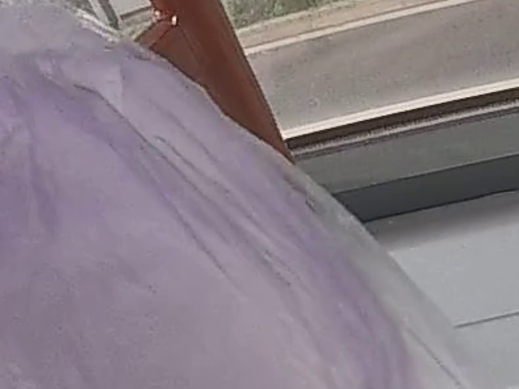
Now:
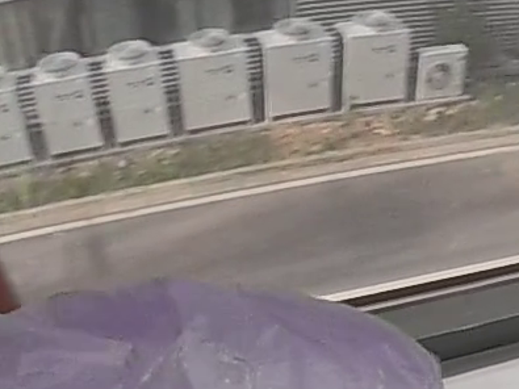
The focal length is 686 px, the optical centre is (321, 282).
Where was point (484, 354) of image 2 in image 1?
out of view
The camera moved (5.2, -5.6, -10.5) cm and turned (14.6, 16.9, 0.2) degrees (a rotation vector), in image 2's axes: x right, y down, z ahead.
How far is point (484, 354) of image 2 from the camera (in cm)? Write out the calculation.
In image 1: out of view, so can't triangulate
Depth by eye ≈ 86.0 cm
